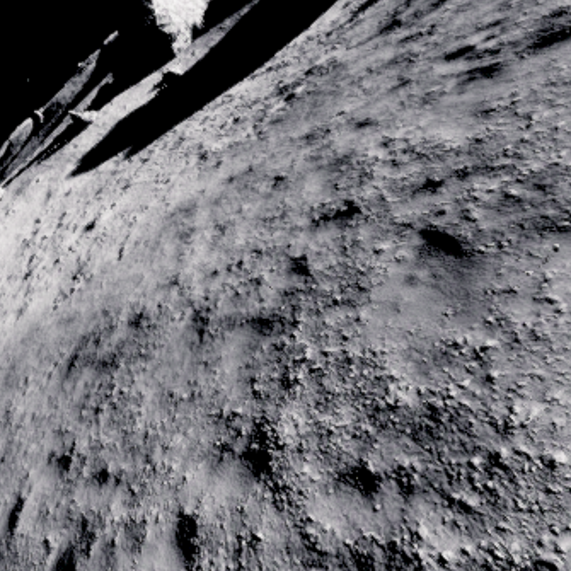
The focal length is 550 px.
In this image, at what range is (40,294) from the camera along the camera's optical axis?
17.2 meters

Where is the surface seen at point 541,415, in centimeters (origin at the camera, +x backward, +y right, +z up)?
(-426, 176, -92)

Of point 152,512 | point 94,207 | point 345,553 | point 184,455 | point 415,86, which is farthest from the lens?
point 94,207

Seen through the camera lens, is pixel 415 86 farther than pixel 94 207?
No

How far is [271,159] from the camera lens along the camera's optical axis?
13.1m

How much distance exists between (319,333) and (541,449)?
2935 mm

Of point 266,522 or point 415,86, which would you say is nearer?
point 266,522

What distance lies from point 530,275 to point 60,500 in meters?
6.58

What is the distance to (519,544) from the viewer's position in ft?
12.1

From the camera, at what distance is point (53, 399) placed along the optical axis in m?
10.3

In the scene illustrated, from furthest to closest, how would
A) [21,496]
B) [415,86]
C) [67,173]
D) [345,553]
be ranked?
[67,173] > [415,86] > [21,496] > [345,553]

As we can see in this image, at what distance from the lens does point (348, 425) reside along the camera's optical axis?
5.28m

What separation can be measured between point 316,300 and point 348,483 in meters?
2.82

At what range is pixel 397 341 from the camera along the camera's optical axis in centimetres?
570

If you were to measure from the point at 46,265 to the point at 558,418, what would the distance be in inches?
750

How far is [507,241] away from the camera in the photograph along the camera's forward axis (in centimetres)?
580

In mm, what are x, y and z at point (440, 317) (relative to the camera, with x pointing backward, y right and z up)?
(-5586, 1424, -314)

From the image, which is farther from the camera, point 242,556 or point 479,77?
point 479,77

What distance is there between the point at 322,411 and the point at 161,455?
244 centimetres

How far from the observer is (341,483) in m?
4.83

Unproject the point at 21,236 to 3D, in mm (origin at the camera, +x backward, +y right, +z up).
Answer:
(-26445, -13765, 2599)

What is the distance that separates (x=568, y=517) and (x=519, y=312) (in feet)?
6.05

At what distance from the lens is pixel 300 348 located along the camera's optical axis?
6.63 m
